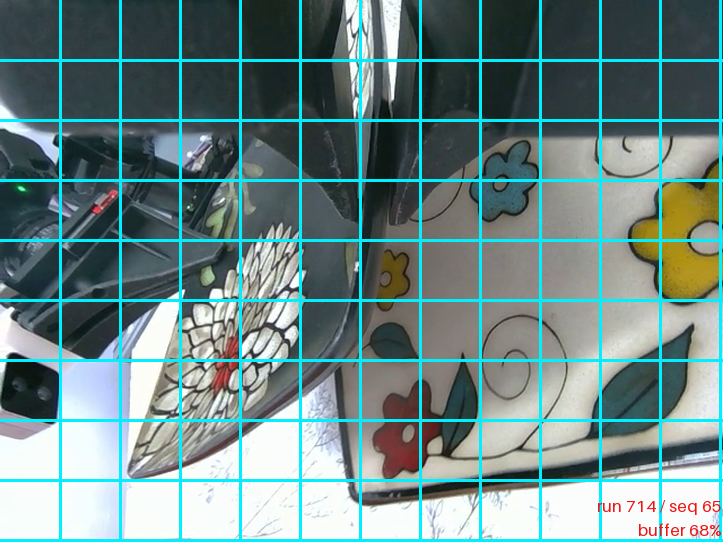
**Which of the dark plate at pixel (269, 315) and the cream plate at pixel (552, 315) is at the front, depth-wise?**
The cream plate.

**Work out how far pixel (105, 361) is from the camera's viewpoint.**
0.628 meters.

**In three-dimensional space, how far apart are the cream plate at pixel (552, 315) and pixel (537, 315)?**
0.007 meters.

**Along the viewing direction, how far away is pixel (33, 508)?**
0.461 meters.

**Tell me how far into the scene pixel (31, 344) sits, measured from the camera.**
0.282 meters.

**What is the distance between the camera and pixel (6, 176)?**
0.330 meters.

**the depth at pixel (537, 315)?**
0.173 meters.

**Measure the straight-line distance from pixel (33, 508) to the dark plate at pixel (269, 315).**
0.471 meters.

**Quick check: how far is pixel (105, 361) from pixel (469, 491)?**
0.617 meters.

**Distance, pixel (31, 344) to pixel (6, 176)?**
0.139 meters.

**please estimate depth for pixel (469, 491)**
0.178 meters.

